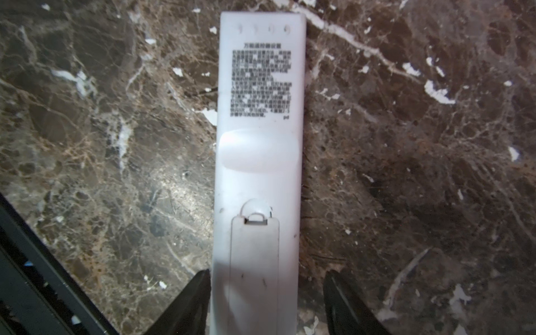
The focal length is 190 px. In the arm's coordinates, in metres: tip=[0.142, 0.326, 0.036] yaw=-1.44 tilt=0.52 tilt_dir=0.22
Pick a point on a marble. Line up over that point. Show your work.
Marble: pixel (419, 189)
Where the gripper would land: (264, 276)
Error right in the image ≈ 0.096 m
Error up in the image ≈ 0.043 m
Image right, in the arm's axes = (cos(yaw), sin(yaw)) = (cos(-1.44), sin(-1.44)) = (0.130, -0.991)
Image up, in the arm's axes = (-sin(yaw), cos(yaw)) = (0.991, 0.130)
Move = error right × image right + error up × image up = 0.096 × (0.130, -0.991) + 0.043 × (0.991, 0.130) = (0.055, -0.090) m
Target = tip + move = (0.142, 0.326) + (0.055, -0.090) = (0.197, 0.236) m
Length of the move = √(0.055² + (-0.090)²) = 0.105 m
Already lined up (within 0.02 m)? 0.105 ≥ 0.02, so no
